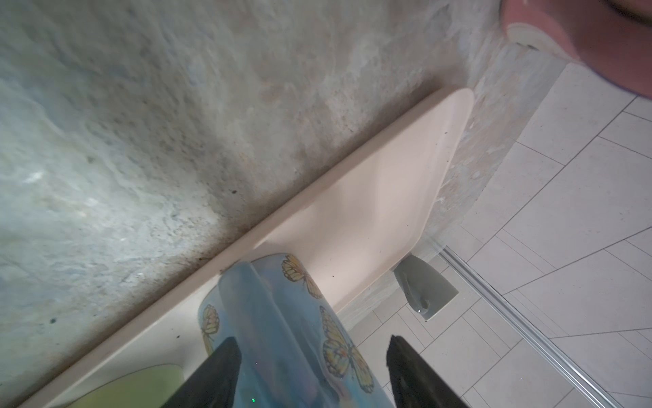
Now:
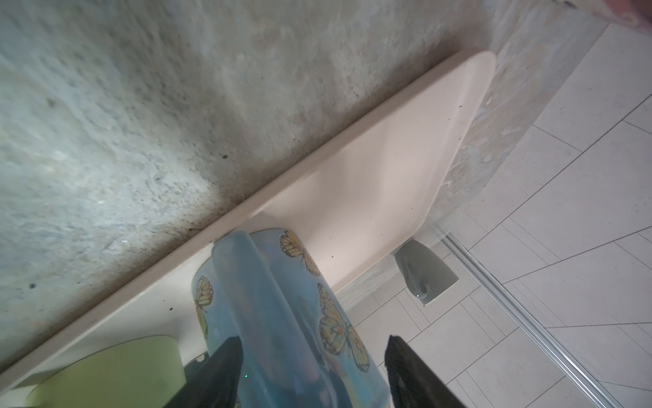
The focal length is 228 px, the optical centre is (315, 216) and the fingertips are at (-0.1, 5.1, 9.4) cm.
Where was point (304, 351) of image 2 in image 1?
[308, 376]
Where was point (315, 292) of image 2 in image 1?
[317, 314]
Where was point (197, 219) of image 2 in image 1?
[206, 249]
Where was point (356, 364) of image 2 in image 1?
[360, 385]
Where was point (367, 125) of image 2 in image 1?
[361, 157]
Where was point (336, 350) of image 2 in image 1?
[340, 372]
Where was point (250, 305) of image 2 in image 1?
[254, 331]
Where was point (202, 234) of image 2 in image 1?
[211, 262]
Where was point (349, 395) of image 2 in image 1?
out of view
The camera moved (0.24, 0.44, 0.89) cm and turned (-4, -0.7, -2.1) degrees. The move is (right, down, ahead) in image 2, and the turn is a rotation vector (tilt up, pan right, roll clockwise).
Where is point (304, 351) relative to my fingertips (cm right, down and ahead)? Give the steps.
Same point in image 1: (308, 376)
Lens distortion: small
Corrected for the turn = (308, 376) rotated by (4, 0.7, 2.1) degrees = (306, 353)
Shift in x = 306 - 304 = 2 px, too small to triangulate
Estimated depth ~ 9.5 cm
Right of the camera ~ -0.4 cm
Down from the camera ~ 5.2 cm
Offset = (right, down, depth) - fingertips = (-0.4, 5.2, 9.5) - (-0.1, 5.1, 9.4) = (-0.3, 0.1, 0.1) cm
Between the fingers? yes
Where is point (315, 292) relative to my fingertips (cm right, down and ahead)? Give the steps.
Same point in image 1: (317, 314)
Lens distortion: small
Corrected for the turn = (317, 314) rotated by (4, 0.7, 2.1) degrees = (316, 296)
Shift in y = 296 - 292 = 4 px, too small to triangulate
Estimated depth ~ 13.2 cm
Right of the camera ~ 0.0 cm
Down from the camera ~ 4.1 cm
Offset = (right, down, depth) - fingertips = (0.0, 4.1, 13.2) - (-0.1, 5.1, 9.4) = (0.1, -1.0, 3.8) cm
Between the fingers? no
